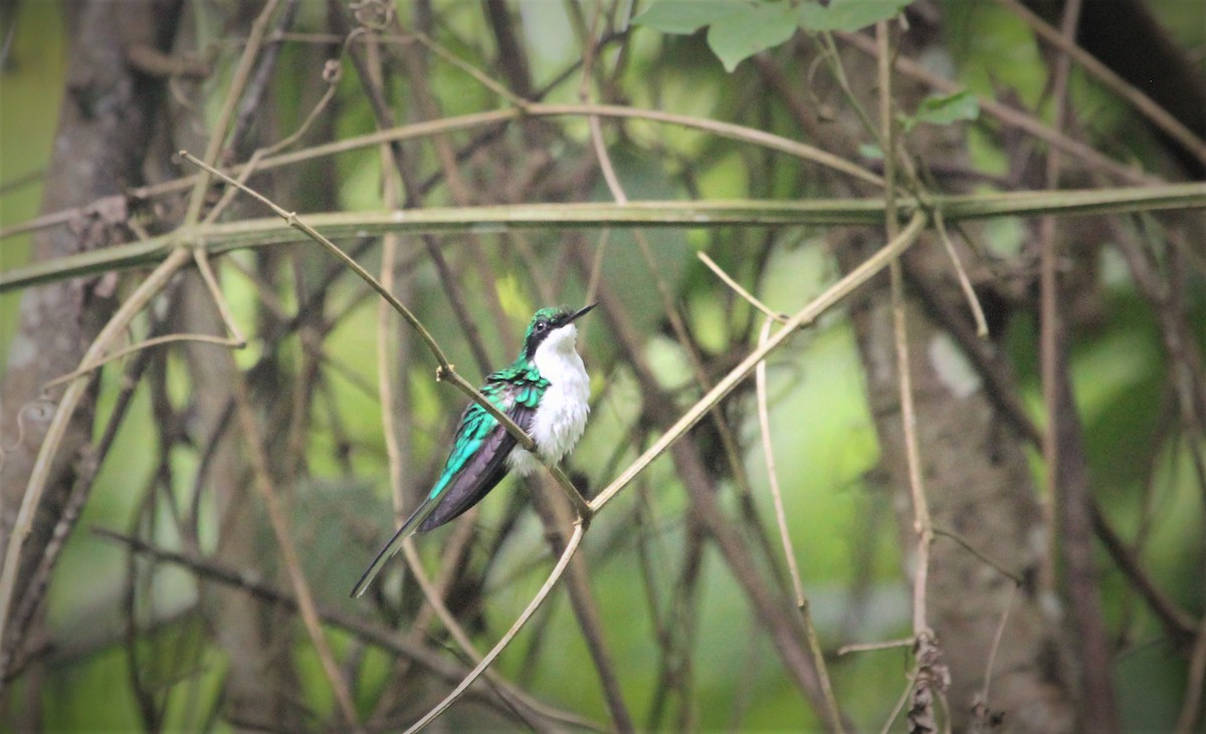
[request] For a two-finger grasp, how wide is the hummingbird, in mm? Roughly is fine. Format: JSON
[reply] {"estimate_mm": 31}
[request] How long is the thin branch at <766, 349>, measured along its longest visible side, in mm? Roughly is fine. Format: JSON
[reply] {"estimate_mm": 156}
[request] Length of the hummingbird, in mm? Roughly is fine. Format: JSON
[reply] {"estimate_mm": 114}
